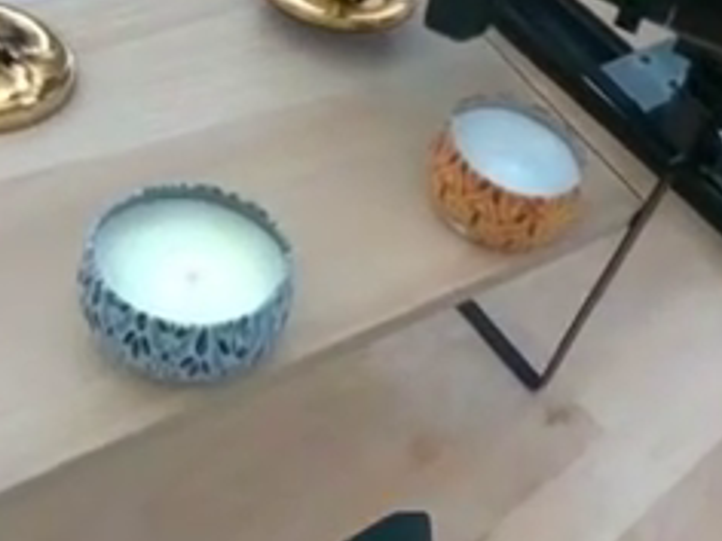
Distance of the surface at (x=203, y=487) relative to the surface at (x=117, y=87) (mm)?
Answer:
Approx. 179 mm
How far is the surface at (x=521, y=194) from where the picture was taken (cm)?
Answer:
Approx. 37.3 cm
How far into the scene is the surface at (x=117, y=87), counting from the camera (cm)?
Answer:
Approx. 41.6 cm
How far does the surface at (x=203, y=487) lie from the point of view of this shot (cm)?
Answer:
Approx. 47.5 cm
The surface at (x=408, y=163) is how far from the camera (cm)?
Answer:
Approx. 42.1 cm
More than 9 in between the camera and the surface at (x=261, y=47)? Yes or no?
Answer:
Yes
